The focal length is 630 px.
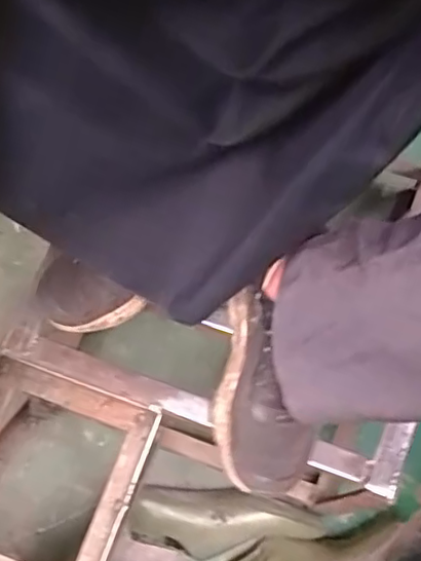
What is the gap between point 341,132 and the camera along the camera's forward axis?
1.496ft

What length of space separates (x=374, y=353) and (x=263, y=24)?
0.759 ft

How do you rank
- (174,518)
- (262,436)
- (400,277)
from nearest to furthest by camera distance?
(400,277)
(262,436)
(174,518)

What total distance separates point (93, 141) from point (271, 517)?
0.567m

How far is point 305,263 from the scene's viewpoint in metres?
0.576

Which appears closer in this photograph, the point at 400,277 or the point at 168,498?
the point at 400,277

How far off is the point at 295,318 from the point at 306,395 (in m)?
0.069

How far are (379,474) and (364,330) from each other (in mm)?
225

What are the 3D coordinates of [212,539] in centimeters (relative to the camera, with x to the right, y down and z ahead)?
(0.4, 34.8, 81.7)

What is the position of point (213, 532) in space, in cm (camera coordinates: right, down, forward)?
(0.5, 33.6, 81.4)

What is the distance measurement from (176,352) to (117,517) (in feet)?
1.192

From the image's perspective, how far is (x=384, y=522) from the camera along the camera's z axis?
0.860 meters

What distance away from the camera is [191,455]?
2.801 feet

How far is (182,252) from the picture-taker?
0.626 metres

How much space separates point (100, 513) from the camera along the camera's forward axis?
620mm

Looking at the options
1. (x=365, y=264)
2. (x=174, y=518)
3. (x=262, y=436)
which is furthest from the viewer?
(x=174, y=518)

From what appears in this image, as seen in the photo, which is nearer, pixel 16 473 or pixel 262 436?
pixel 262 436

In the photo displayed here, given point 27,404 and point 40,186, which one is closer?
point 40,186

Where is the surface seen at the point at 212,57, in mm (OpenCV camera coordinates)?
(-1, -149, 459)

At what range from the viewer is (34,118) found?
46.7cm

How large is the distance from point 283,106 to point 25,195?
214mm

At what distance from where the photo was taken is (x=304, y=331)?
1.799 feet

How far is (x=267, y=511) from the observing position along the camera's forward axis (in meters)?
0.833
